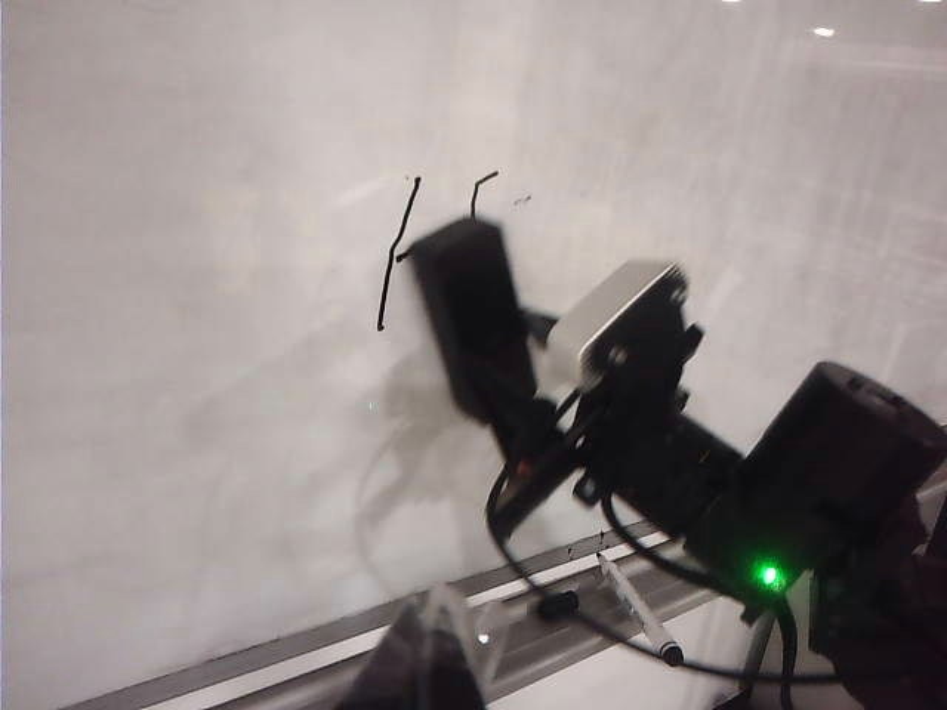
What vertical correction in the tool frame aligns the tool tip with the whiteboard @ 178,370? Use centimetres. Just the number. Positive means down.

8.6

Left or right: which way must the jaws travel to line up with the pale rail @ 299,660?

left

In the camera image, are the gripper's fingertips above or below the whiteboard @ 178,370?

below

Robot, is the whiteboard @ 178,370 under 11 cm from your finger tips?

no

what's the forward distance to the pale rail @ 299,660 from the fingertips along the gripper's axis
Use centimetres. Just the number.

22.2

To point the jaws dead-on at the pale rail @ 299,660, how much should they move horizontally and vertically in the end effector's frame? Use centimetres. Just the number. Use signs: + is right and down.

-11.4, 30.6

